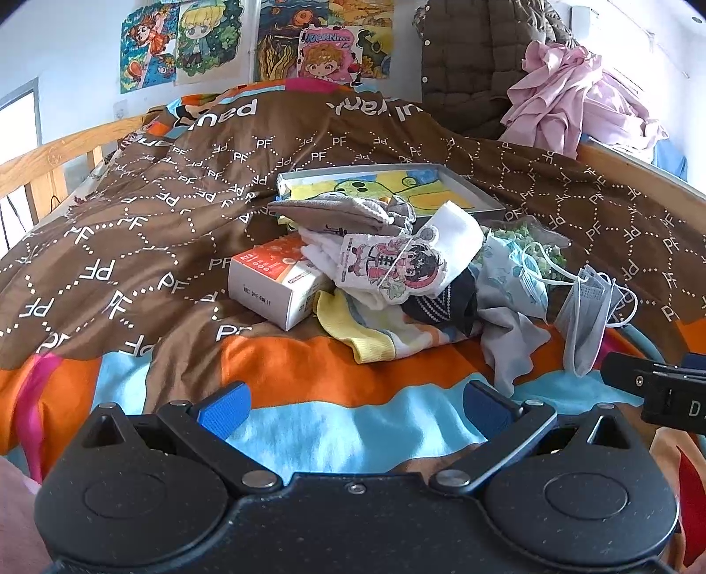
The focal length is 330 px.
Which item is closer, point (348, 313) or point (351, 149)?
point (348, 313)

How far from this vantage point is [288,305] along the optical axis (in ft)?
0.916

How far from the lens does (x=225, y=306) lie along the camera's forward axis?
0.289 meters

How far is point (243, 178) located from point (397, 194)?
0.985 feet

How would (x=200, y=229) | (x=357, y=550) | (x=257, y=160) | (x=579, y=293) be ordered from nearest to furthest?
(x=357, y=550) < (x=579, y=293) < (x=200, y=229) < (x=257, y=160)

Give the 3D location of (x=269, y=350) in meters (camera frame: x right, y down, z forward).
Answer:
(-0.068, 0.035, 0.246)

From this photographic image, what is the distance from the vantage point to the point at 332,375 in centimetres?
23.8

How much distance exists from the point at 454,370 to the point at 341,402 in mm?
103

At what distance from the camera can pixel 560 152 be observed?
55.4cm

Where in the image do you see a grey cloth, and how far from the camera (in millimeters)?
(512,345), 264 millimeters

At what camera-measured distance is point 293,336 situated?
281 mm

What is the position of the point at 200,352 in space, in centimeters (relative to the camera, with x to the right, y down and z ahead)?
(-12.3, 3.7, 23.6)

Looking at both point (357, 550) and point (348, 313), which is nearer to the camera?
point (357, 550)

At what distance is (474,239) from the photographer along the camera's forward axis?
306mm

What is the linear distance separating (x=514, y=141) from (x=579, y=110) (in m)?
0.189

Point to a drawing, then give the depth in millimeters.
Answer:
[397, 186], 637 millimeters

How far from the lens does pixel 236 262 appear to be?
0.291m

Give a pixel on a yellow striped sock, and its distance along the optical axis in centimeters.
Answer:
[374, 335], 27.9 centimeters

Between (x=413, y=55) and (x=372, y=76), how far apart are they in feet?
0.663

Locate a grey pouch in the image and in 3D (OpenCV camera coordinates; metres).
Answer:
[339, 214], at (-0.017, -0.086, 0.307)

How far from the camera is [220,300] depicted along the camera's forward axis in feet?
0.946
